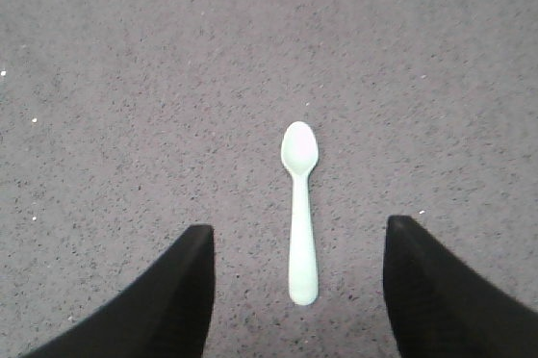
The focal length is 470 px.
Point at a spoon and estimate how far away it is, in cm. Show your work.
Pixel: (301, 210)
Endpoints: (299, 121), (299, 304)
Span in the image = 304 - 121 = 183 px
Actual span: about 15.8 cm
Distance = focal length * actual span / span in the image = 470 * 15.8 / 183 = 40.6 cm
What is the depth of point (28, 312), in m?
0.354
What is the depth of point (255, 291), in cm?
35.5
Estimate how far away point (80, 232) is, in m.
0.388
